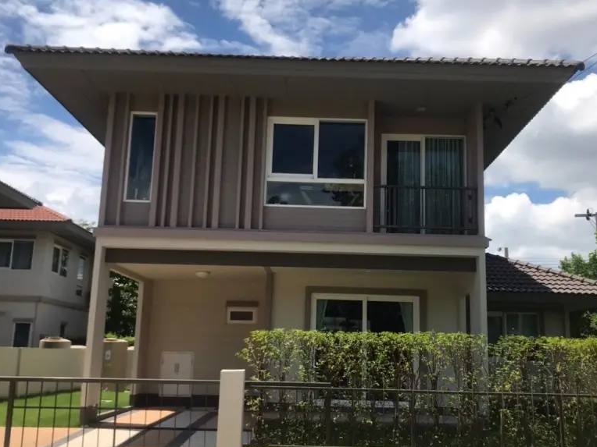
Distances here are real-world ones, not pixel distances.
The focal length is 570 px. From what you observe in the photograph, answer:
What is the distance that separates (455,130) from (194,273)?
20.7 ft

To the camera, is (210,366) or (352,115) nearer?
(352,115)

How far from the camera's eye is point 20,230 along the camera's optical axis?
2112 cm

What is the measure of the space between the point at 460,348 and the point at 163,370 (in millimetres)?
8611

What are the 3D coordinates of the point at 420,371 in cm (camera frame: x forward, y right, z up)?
(675, 146, -179)

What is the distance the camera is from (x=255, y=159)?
35.9 feet

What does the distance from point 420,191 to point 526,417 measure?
564 cm

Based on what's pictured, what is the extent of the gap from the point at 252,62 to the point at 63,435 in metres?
7.12

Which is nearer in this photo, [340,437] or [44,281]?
[340,437]

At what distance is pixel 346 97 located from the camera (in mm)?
11088

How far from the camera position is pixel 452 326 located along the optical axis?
37.9 feet

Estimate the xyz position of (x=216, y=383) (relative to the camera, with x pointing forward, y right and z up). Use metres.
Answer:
(6.09, -0.88, -1.71)

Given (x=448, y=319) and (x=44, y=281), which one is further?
(x=44, y=281)

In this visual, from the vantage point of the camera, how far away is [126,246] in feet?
34.3

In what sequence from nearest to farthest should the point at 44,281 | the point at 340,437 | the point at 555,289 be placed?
the point at 340,437 < the point at 555,289 < the point at 44,281

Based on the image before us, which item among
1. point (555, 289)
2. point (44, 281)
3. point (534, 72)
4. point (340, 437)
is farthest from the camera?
point (44, 281)

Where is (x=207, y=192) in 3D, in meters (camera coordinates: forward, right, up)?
(10.80, -1.70, 0.58)

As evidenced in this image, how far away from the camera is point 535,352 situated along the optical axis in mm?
6524

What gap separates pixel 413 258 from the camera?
34.3 ft

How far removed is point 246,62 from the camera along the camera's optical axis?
10252 millimetres

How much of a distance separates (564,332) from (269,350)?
9.68 metres

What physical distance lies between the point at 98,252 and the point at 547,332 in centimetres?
1042

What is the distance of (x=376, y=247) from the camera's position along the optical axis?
33.6 ft
